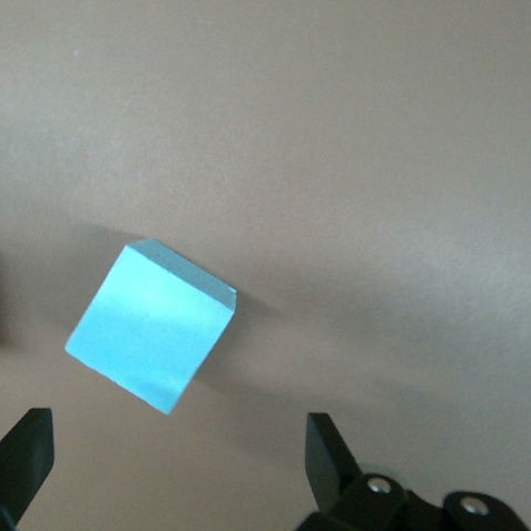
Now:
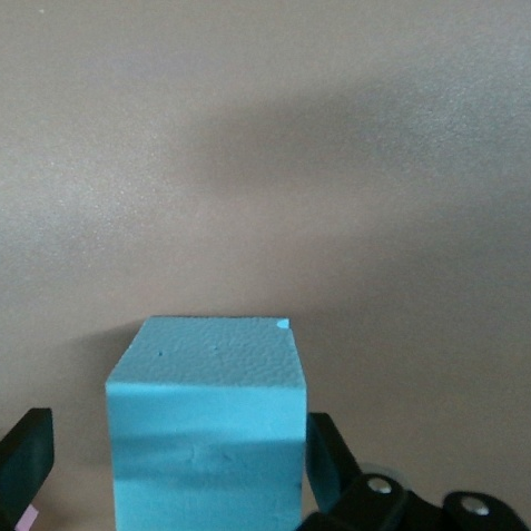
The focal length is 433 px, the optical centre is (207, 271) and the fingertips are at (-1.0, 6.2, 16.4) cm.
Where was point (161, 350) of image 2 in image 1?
[159, 254]
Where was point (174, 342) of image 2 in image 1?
[166, 256]
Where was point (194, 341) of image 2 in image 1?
[178, 263]
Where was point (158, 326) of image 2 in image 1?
[158, 245]
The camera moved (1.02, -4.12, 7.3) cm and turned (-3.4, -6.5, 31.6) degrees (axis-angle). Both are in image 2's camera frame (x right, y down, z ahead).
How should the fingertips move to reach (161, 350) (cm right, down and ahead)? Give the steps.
Match in image 1: (159, 254)
Lens distortion: small
Without the rotation = (159, 254) rotated by (3.4, 6.5, -31.6) degrees = (197, 244)
Shift in y = 244 - 350 = -106 px
Pixels from centre = 244 - 271 = -27 px
Depth = (focal length * move down - pixels from centre * move ahead) / shift = (433 * (-4.12) - (-27) * 7.3) / (-106) = (-1783.96 - (-197.1)) / (-106) = -1586.86 / (-106) = 15.0 cm
Right of the camera = (x - centre x) * depth / focal length = (161 - 207) * 15.0 / 433 = -1.6 cm
Down from the camera = (y - centre y) * depth / focal length = (350 - 271) * 15.0 / 433 = 2.7 cm
From the fingertips = (right, down, depth) - fingertips = (-1.6, 2.7, 15.0) - (-1.0, 6.2, 16.4) = (-0.6, -3.5, -1.4) cm
Would closing now pinch that exact spot? no
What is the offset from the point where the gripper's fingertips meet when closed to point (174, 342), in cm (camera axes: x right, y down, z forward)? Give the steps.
Match in image 1: (166, 256)
Lens distortion: small
Without the rotation = (166, 256) rotated by (3.4, 6.5, -31.6) degrees = (204, 242)
Shift in y = 242 - 342 = -100 px
Pixels from centre = 242 - 271 = -29 px
Depth = (focal length * move down - pixels from centre * move ahead) / shift = (433 * (-4.12) - (-29) * 7.3) / (-100) = (-1783.96 - (-211.7)) / (-100) = -1572.26 / (-100) = 15.7 cm
Right of the camera = (x - centre x) * depth / focal length = (174 - 207) * 15.7 / 433 = -1.2 cm
Down from the camera = (y - centre y) * depth / focal length = (342 - 271) * 15.7 / 433 = 2.6 cm
From the fingertips = (right, down, depth) - fingertips = (-1.2, 2.6, 15.7) - (-1.0, 6.2, 16.4) = (-0.2, -3.6, -0.7) cm
Would closing now pinch that exact spot? no
